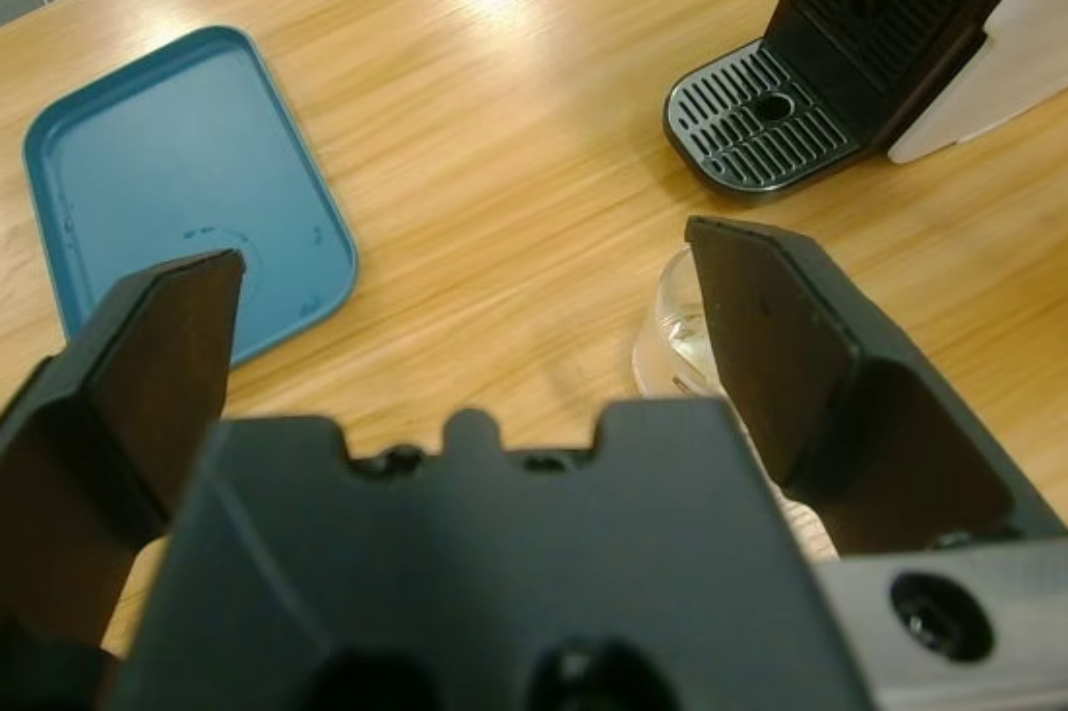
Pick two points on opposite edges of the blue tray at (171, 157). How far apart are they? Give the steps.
Physical size ≈ 17.1 cm
Edges: (54, 278), (307, 151)
Size in pixels = sqrt((307 - 54)^2 + (278 - 151)^2) = 283 px
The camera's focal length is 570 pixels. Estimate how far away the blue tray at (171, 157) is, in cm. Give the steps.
Depth = focal length * physical size / size in pixels = 570 * 17.1 / 283 = 34.4 cm
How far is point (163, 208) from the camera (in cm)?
36.3
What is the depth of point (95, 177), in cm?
37.9
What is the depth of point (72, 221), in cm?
36.9
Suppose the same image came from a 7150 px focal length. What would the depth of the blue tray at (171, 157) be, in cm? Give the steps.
Depth = focal length * physical size / size in pixels = 7150 * 17.1 / 283 = 432.0 cm
